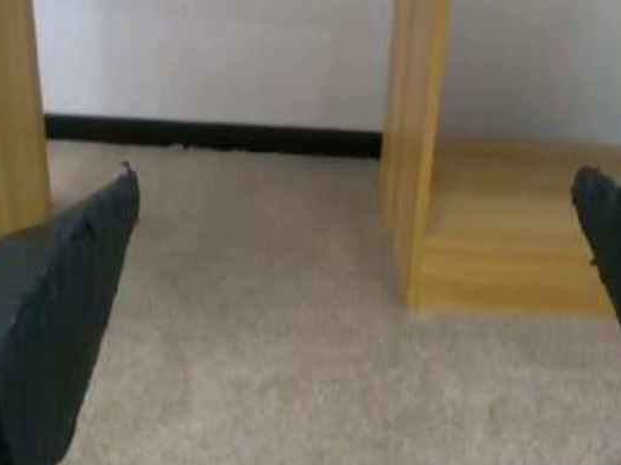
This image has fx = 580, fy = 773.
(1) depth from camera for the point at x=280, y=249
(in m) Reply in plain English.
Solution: The z-distance from the camera to the point at x=280, y=249 is 1.001 meters.
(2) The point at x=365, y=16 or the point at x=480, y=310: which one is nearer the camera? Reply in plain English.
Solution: In the depth comparison of the point at x=365, y=16 and the point at x=480, y=310, the closer one is the point at x=480, y=310.
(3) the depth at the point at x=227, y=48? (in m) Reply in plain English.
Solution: From where the picture was taken, the point at x=227, y=48 is about 1.242 meters away.
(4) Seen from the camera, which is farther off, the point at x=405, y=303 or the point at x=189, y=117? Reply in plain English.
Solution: Between the point at x=405, y=303 and the point at x=189, y=117, the one lying at greater depth is the point at x=189, y=117.
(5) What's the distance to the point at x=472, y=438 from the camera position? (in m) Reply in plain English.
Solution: The z-distance from the camera to the point at x=472, y=438 is 0.702 meters.
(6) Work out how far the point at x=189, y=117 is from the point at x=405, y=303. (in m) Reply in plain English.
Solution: From the point at x=189, y=117 to the point at x=405, y=303 it is 0.638 meters.
